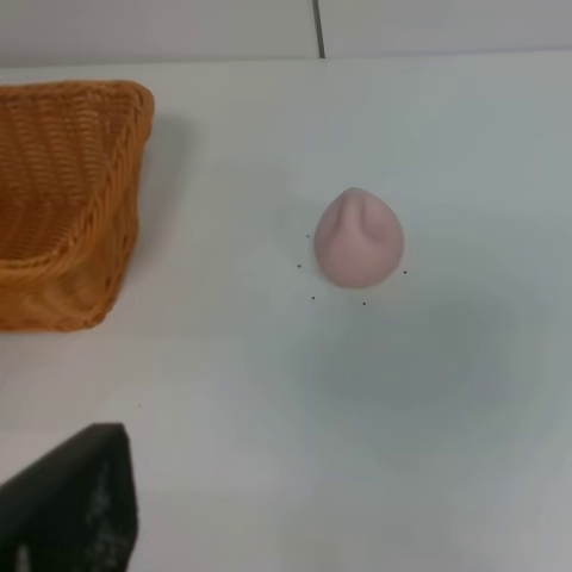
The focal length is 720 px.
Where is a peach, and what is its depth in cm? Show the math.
Position in the image: (359, 238)
Endpoints: (324, 276), (390, 209)
Size in pixels = √((390 - 324)² + (276 - 209)²) = 94 px
Real size ≈ 6.6 cm
Distance = focal length × real size / size in pixels = 720 × 6.6 / 94 = 50.6 cm
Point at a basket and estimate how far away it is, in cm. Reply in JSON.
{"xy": [66, 196], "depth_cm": 57.3}
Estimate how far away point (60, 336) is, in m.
0.49
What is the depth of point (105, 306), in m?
0.49
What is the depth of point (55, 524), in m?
0.09
